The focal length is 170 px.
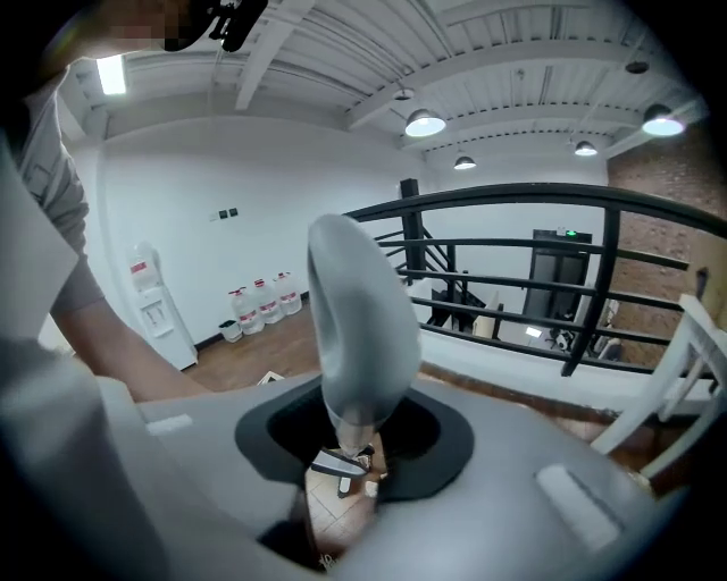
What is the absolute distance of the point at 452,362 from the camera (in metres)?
0.918

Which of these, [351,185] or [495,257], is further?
[495,257]

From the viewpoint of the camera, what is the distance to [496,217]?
3.963 metres

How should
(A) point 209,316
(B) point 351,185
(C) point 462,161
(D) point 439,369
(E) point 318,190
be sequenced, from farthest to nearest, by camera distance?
1. (C) point 462,161
2. (B) point 351,185
3. (E) point 318,190
4. (A) point 209,316
5. (D) point 439,369

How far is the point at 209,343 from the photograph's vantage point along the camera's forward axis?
1614 mm

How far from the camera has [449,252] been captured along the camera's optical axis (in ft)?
10.281

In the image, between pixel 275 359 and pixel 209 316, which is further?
pixel 209 316

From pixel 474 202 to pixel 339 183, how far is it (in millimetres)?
2540

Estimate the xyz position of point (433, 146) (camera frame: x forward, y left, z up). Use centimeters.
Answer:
(420.2, -227.5, 432.1)

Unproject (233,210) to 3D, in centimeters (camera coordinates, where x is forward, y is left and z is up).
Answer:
(162.9, 146.0, 88.1)

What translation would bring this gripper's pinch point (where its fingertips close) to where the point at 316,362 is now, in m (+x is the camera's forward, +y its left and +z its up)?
(1.121, 0.324, -0.529)

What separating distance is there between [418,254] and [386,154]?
9.642 ft

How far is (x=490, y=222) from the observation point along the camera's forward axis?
4.150m

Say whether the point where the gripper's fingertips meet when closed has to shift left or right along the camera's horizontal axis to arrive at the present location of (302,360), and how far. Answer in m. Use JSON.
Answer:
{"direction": "left", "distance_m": 0.445}

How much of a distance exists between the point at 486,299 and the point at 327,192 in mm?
5317

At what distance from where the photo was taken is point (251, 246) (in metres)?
1.869

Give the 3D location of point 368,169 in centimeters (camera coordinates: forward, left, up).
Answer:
(300.2, -17.6, 230.7)

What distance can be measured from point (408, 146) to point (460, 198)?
4.518 meters

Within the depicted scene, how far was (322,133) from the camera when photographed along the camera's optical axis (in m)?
2.143

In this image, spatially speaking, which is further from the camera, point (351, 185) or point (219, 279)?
point (351, 185)

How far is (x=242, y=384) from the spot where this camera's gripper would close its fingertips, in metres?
1.477

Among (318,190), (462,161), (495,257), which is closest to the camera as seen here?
(318,190)

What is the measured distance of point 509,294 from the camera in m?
4.259

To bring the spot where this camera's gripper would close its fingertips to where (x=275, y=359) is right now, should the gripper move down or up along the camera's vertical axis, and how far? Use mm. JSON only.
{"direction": "down", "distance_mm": 571}

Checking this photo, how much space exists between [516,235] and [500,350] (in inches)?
197.92

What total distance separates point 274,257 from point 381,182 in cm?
272.7

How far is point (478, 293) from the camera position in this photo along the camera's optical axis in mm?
4778
